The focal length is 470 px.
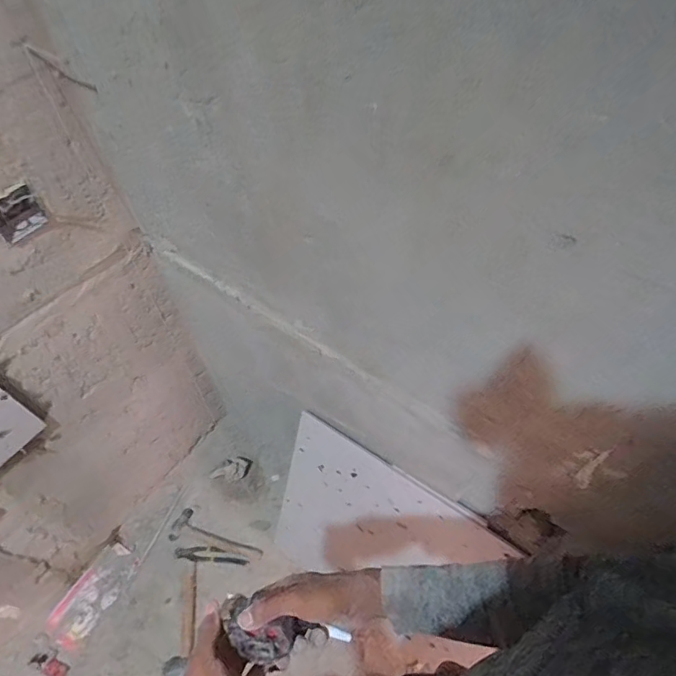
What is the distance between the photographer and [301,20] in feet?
1.304

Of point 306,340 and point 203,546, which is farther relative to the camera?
point 203,546

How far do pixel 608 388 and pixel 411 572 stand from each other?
0.279 meters

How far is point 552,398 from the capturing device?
55.4 centimetres

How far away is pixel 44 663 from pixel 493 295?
5.034 ft

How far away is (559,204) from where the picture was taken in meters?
0.382

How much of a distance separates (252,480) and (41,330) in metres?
0.894

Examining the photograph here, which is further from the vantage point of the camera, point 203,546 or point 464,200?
point 203,546

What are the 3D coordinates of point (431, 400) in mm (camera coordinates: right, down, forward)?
(143, 96, 723)

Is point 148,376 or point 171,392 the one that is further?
point 171,392

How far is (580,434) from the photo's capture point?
0.565 m

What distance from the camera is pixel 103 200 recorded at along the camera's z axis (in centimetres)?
83.8

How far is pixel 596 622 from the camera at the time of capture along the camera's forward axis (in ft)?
0.863

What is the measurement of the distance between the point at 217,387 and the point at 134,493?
0.418 m

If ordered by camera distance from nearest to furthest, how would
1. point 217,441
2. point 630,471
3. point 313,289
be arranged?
point 630,471
point 313,289
point 217,441

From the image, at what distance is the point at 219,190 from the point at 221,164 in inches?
2.21

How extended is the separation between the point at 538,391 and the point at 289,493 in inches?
34.67

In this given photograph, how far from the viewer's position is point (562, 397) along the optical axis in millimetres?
543

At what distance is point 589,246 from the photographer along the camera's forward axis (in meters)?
0.388

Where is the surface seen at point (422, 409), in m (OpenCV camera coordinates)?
(0.136, 0.115, 0.762)

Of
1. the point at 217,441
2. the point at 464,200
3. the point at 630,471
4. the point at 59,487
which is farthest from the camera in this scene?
the point at 217,441

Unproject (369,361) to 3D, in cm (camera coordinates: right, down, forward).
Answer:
(5.0, 3.8, 75.4)

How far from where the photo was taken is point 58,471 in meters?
1.123
